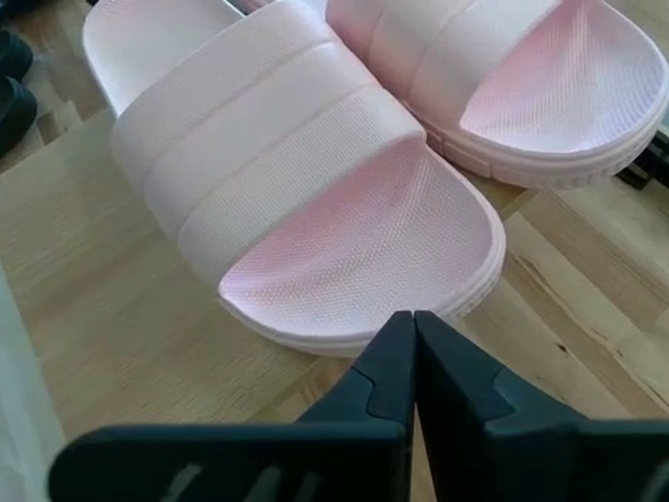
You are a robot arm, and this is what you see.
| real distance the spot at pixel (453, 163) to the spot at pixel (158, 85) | 0.114 m |
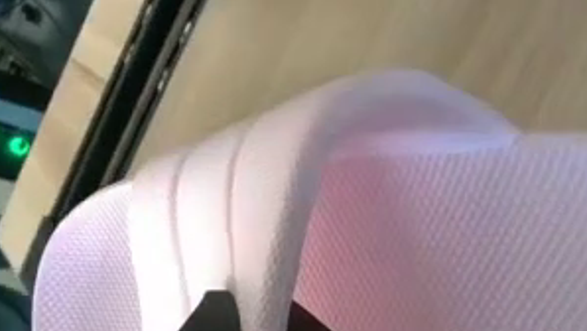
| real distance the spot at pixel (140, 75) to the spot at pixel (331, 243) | 0.367 m |
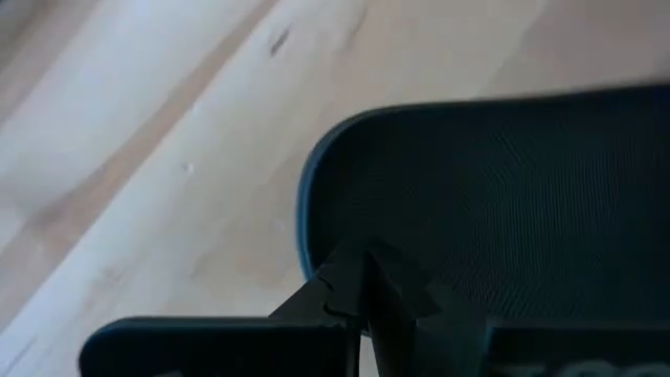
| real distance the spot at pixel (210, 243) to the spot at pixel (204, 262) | 0.008 m |
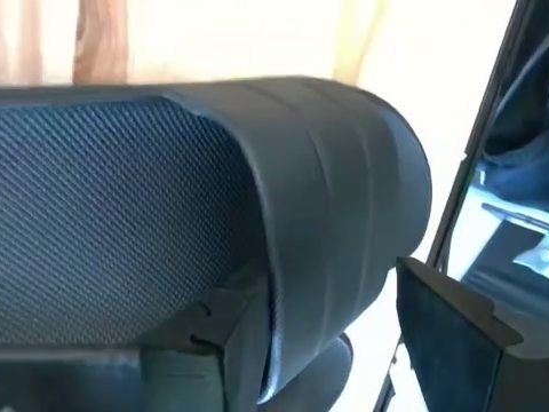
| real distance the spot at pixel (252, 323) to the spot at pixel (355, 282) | 0.071 m |
